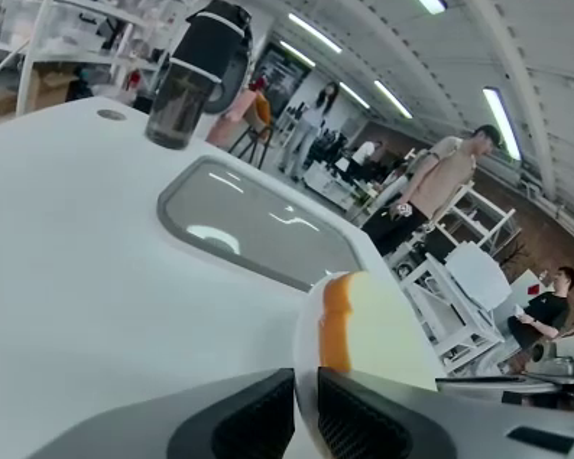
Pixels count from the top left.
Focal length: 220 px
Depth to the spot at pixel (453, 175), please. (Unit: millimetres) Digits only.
1506

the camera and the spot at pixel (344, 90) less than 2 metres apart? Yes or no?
No.

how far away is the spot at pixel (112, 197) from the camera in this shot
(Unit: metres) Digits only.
0.210

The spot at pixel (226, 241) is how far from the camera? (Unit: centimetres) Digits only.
25.7

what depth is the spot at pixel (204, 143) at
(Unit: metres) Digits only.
0.472

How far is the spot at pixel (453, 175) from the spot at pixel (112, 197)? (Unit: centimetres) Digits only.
205.8

